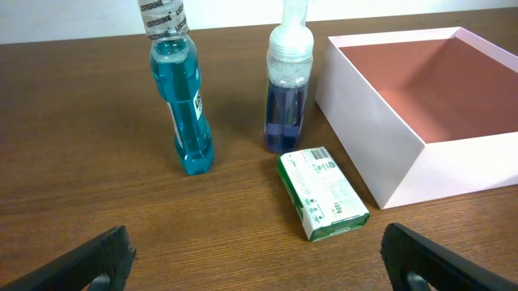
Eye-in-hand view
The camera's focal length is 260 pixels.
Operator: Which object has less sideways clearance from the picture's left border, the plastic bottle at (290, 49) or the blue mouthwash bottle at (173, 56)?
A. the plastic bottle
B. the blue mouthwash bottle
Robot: B.
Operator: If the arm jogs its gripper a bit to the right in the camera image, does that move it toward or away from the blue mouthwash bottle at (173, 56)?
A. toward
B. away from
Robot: B.
